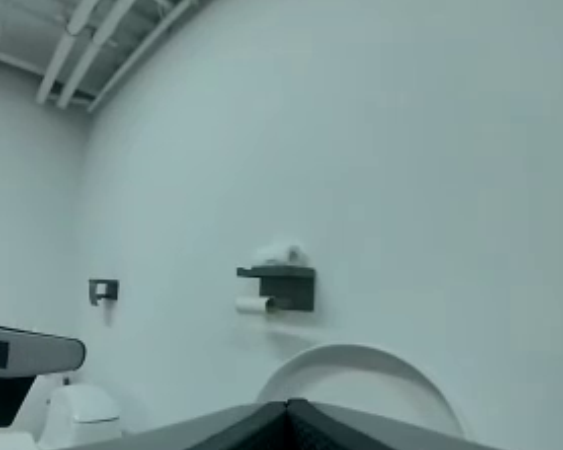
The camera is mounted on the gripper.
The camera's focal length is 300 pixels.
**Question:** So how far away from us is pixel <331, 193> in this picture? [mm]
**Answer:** 701

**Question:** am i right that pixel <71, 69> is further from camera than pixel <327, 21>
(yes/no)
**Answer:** yes

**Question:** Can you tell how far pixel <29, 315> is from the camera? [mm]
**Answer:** 1786

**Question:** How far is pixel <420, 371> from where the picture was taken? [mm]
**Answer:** 315

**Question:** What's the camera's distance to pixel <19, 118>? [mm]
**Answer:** 1930

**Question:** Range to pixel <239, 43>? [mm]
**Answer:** 1100

